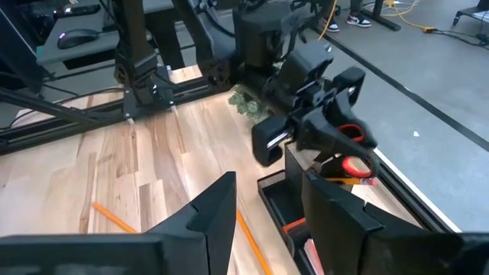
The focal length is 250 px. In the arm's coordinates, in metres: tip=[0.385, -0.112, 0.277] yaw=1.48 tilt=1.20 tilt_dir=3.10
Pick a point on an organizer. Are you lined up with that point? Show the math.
Organizer: at (279, 194)
Going straight down, the gripper lands: below the picture
Error right in the picture ≈ 0.007 m
Error up in the picture ≈ 0.174 m
Picture right, in the arm's axes = (cos(yaw), sin(yaw)) = (cos(1.48), sin(1.48)) = (0.091, 0.996)
Picture up, in the arm's axes = (-sin(yaw), cos(yaw)) = (-0.996, 0.091)
Move = error right × picture right + error up × picture up = 0.007 × (0.091, 0.996) + 0.174 × (-0.996, 0.091) = (-0.173, 0.023) m
Target = tip + move = (0.385, -0.112) + (-0.173, 0.023) = (0.212, -0.089) m
Distance to move = √((-0.173)² + 0.023²) = 0.175 m
Lined up (within 0.02 m)? 0.175 ≥ 0.02, so no
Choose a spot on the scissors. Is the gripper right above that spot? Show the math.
Scissors: at (351, 168)
Going straight down, the gripper lands: below the picture
Error right in the picture ≈ 0.096 m
Error up in the picture ≈ 0.132 m
Picture right, in the arm's axes = (cos(yaw), sin(yaw)) = (cos(1.48), sin(1.48)) = (0.091, 0.996)
Picture up, in the arm's axes = (-sin(yaw), cos(yaw)) = (-0.996, 0.091)
Move = error right × picture right + error up × picture up = 0.096 × (0.091, 0.996) + 0.132 × (-0.996, 0.091) = (-0.123, 0.108) m
Target = tip + move = (0.385, -0.112) + (-0.123, 0.108) = (0.262, -0.004) m
Distance to move = √((-0.123)² + 0.108²) = 0.164 m
Lined up (within 0.02 m)? 0.164 ≥ 0.02, so no
